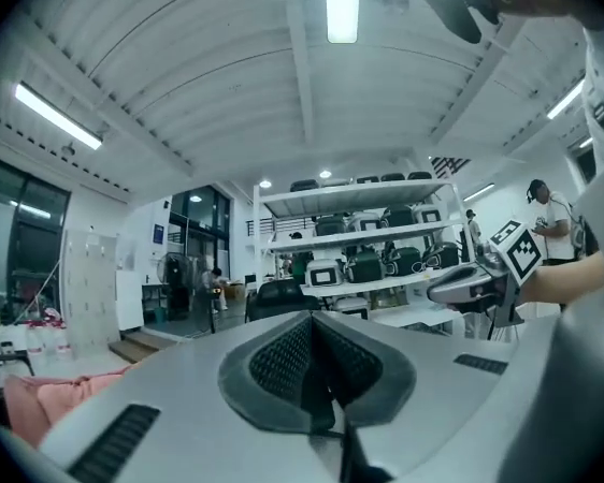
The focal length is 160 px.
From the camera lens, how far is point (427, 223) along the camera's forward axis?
115.8cm

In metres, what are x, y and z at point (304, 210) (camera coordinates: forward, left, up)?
(1.762, -0.028, 0.339)

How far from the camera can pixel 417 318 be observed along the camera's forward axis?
118.8 centimetres

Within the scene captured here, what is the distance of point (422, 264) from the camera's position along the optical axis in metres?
1.258

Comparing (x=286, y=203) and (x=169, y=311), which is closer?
(x=286, y=203)

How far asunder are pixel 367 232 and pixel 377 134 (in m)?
1.684

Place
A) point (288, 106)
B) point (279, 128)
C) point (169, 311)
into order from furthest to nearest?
point (169, 311)
point (279, 128)
point (288, 106)

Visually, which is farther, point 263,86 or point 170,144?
point 170,144

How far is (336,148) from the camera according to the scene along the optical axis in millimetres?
1896

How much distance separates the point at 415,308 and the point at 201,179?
3318mm

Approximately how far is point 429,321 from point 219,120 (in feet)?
9.614

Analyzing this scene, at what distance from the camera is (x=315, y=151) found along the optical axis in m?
1.926

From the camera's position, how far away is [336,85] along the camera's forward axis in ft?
3.971

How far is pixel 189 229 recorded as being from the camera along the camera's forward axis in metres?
4.684

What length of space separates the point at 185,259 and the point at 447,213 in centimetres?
540.0

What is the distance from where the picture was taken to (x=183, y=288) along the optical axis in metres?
3.590

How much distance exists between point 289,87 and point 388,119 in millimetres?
1320

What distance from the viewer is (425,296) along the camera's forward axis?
135.1cm

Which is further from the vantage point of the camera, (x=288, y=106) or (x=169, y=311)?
(x=169, y=311)

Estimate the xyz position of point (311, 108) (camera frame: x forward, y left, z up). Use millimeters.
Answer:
(1306, -78, 1302)

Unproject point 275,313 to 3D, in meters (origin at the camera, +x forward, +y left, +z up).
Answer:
(1.107, 0.190, -0.521)

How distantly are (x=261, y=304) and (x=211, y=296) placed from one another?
703mm

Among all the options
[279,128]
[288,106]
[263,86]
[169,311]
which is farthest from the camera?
[169,311]
